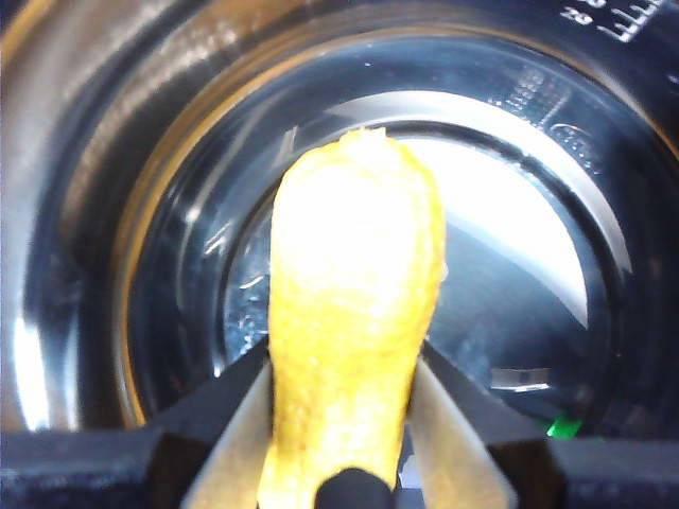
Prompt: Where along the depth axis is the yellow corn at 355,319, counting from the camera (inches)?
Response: Close to 3.7 inches.

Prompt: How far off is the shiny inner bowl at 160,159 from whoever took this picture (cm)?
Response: Around 14.6 centimetres.

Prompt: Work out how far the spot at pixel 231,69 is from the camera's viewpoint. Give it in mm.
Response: 137 millimetres, roughly.

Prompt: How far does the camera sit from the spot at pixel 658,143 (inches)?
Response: The camera is 5.7 inches from the spot at pixel 658,143.

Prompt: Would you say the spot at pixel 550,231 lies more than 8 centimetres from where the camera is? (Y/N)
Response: Y

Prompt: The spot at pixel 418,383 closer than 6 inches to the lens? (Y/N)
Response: Y

